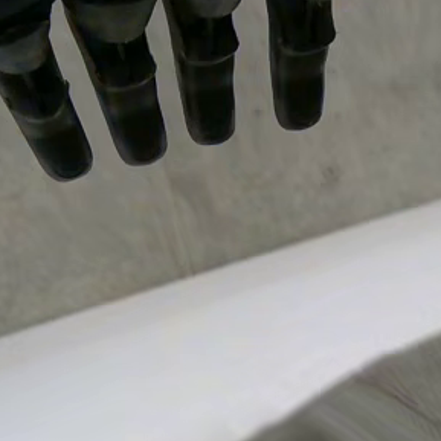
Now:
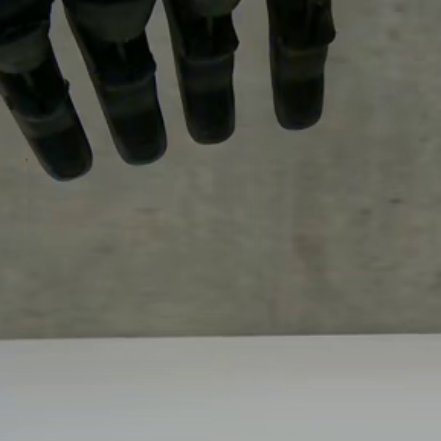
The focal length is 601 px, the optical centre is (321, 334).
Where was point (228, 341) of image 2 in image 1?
[138, 297]
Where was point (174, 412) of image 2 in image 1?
[73, 374]
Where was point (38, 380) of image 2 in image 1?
out of view
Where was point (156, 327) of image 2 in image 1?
[66, 306]
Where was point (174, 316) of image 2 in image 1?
[80, 290]
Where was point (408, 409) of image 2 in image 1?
[297, 305]
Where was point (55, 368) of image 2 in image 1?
out of view
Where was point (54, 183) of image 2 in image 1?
out of view
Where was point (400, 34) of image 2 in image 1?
out of view
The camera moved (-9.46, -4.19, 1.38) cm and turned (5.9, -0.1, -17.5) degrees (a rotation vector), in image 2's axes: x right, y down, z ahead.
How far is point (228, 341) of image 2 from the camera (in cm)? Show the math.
Same point in image 1: (138, 297)
Lens distortion: small
With the camera's turn undone = (138, 297) rotated by (-5.9, 0.1, 17.5) degrees = (150, 305)
Disparity in x = 150 − 228 = -78 px
Pixels from centre = 150 − 321 = -171 px
Depth = (focal length × move right − pixels from centre × move ahead) ÷ disparity = (601 × (-9.46) − (-171) × 1.38) ÷ (-78) = (-5685.46 − (-235.98)) ÷ (-78) = -5449.48 ÷ (-78) = 69.9 cm
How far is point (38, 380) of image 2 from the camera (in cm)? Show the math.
Same point in image 1: out of view, so can't triangulate
Depth ≈ 52.2 cm
